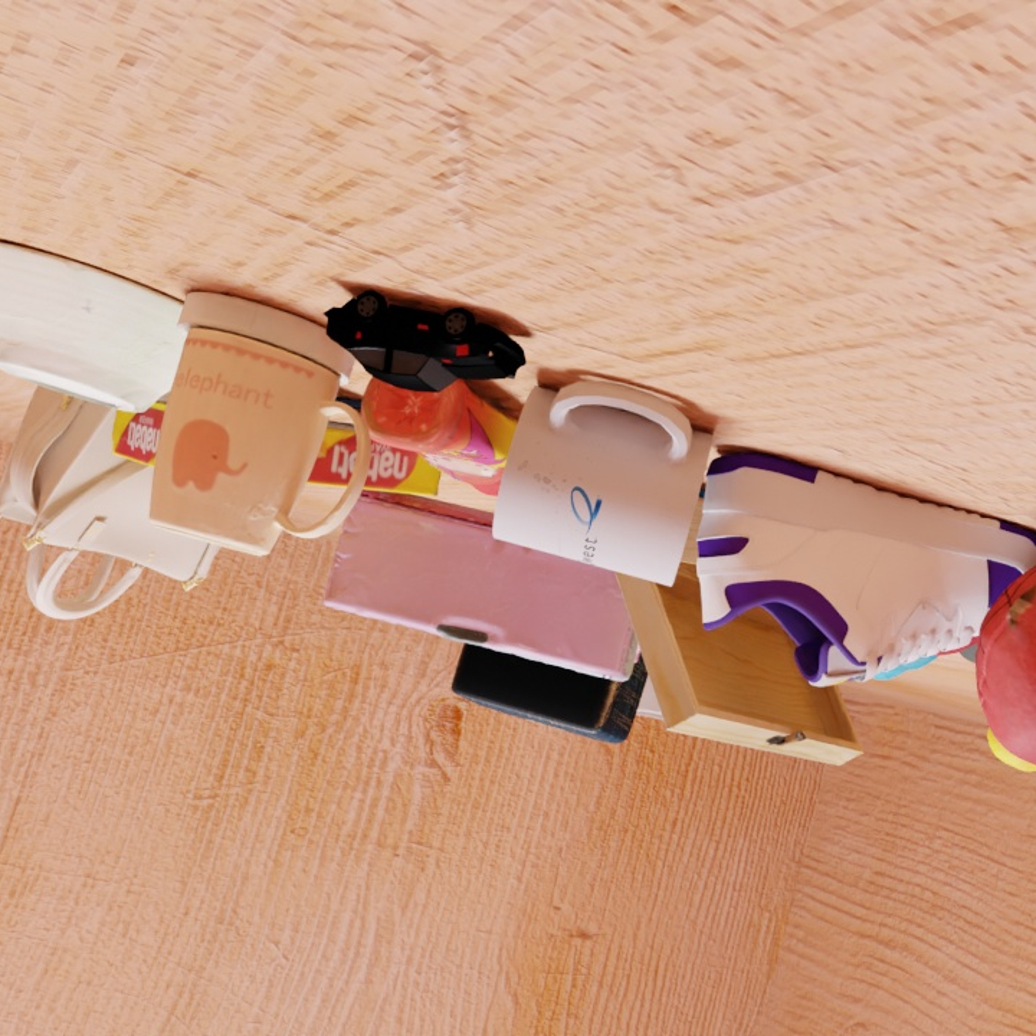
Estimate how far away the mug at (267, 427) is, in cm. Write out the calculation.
Endpoints: (162, 422), (362, 485)
Physical span ~ 11.1 cm
Span in pixels = sqrt((362 - 162)**2 + (485 - 422)**2) = 210 px
Focal length ~ 1320 px
Distance = focal length * physical span / span in pixels = 1320 * 11.1 / 210 = 69.8 cm
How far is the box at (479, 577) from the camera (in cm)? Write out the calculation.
Endpoints: (335, 547), (631, 623)
Physical span ~ 21.9 cm
Span in pixels = sqrt((631 - 335)**2 + (623 - 547)**2) = 306 px
Distance = focal length * physical span / span in pixels = 1320 * 21.9 / 306 = 94.5 cm
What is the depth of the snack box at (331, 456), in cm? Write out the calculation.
Endpoints: (112, 429), (437, 469)
Physical span ~ 22.2 cm
Span in pixels = sqrt((437 - 112)**2 + (469 - 429)**2) = 327 px
Distance = focal length * physical span / span in pixels = 1320 * 22.2 / 327 = 89.6 cm
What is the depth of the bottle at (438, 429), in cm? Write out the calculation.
Endpoints: (366, 387), (507, 456)
Physical span ~ 9.1 cm
Span in pixels = sqrt((507 - 366)**2 + (456 - 387)**2) = 157 px
Distance = focal length * physical span / span in pixels = 1320 * 9.1 / 157 = 76.5 cm
